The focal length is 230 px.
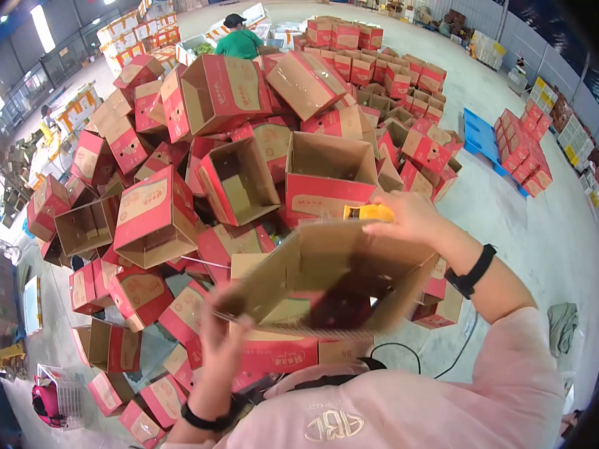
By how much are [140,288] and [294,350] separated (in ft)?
2.58

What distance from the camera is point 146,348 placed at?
0.94 metres

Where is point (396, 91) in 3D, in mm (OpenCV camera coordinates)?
(992, -1336, 1883)

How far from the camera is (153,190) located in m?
0.68

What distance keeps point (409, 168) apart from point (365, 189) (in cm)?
80.8

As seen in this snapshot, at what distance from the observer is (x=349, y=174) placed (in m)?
0.88

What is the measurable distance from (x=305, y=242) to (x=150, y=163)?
1061 millimetres

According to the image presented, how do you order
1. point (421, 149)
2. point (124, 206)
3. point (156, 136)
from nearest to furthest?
point (124, 206) → point (156, 136) → point (421, 149)

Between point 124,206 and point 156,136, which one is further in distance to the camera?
point 156,136

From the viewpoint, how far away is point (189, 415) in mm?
217

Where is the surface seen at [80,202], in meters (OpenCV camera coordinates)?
(-1.539, -0.170, 1.066)

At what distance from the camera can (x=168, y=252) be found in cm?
76.5

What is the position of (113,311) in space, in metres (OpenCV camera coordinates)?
(-1.170, 0.554, 1.023)

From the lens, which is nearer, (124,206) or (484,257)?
(484,257)

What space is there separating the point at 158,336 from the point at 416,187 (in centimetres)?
172.7

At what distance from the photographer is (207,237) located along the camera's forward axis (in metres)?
0.86

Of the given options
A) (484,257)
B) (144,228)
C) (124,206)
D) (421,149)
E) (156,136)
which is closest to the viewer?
(484,257)

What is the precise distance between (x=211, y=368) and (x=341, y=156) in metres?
0.73

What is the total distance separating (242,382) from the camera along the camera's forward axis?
2.243ft

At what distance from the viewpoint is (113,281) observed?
2.628 feet

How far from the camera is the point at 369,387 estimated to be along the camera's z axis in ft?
0.68

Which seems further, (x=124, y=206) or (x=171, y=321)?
(x=171, y=321)

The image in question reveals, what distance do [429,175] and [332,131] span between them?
0.83 meters
